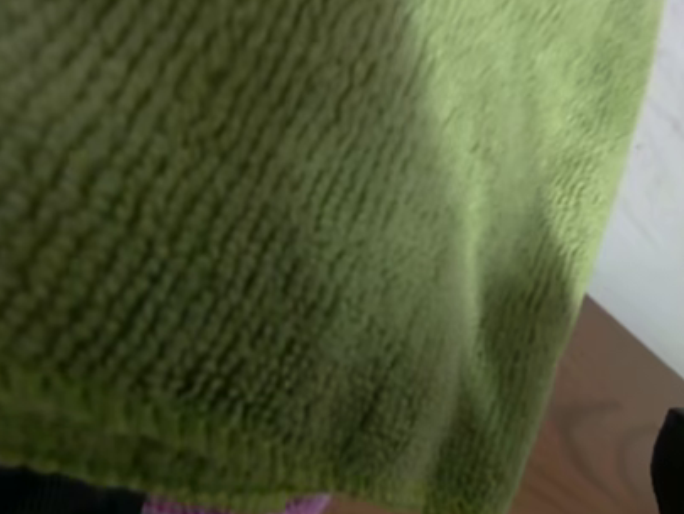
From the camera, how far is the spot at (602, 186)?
I'd estimate 10.8 centimetres.
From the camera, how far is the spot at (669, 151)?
I'd estimate 29.9 centimetres.
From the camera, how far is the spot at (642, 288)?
I'd estimate 43.5 centimetres.
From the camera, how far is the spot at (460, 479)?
I'd estimate 9.3 centimetres.
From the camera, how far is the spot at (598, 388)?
I'd estimate 40.4 centimetres.
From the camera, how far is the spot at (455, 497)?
I'd estimate 9.3 centimetres.
